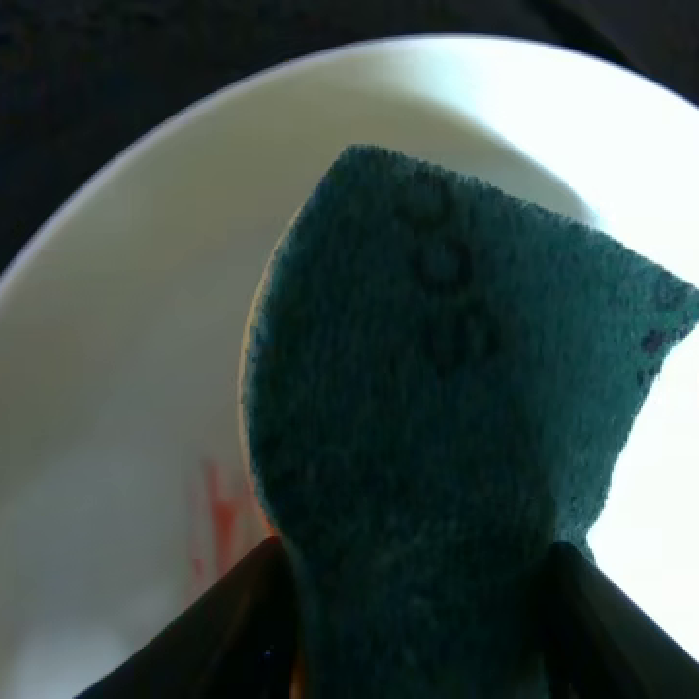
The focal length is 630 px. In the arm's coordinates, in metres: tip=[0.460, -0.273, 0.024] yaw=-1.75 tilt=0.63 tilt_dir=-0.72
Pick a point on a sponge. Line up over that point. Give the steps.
Sponge: pixel (453, 389)
Going straight down, the gripper lands at: (413, 574)
Error right in the image ≈ 0.000 m
Error up in the image ≈ 0.027 m
Image right, in the arm's axes = (cos(yaw), sin(yaw)) = (cos(-1.75), sin(-1.75)) = (-0.178, -0.984)
Image up, in the arm's axes = (-sin(yaw), cos(yaw)) = (0.984, -0.178)
Move = error right × image right + error up × image up = 0.000 × (-0.178, -0.984) + 0.027 × (0.984, -0.178) = (0.027, -0.005) m
New position = tip + move = (0.460, -0.273) + (0.027, -0.005) = (0.487, -0.278) m
Distance to move = √(0.027² + (-0.005)²) = 0.027 m
Lined up to begin with (within 0.02 m)? 0.027 ≥ 0.02, so no
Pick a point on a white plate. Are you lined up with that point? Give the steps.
White plate: pixel (45, 445)
Going straight down, the gripper lands at: (413, 574)
Error right in the image ≈ -0.054 m
Error up in the image ≈ 0.018 m
Image right, in the arm's axes = (cos(yaw), sin(yaw)) = (cos(-1.75), sin(-1.75)) = (-0.178, -0.984)
Image up, in the arm's axes = (-sin(yaw), cos(yaw)) = (0.984, -0.178)
Move = error right × image right + error up × image up = -0.054 × (-0.178, -0.984) + 0.018 × (0.984, -0.178) = (0.027, 0.050) m
New position = tip + move = (0.460, -0.273) + (0.027, 0.050) = (0.487, -0.223) m
Distance to move = √(0.027² + 0.050²) = 0.057 m
Lined up (within 0.02 m)? 0.057 ≥ 0.02, so no
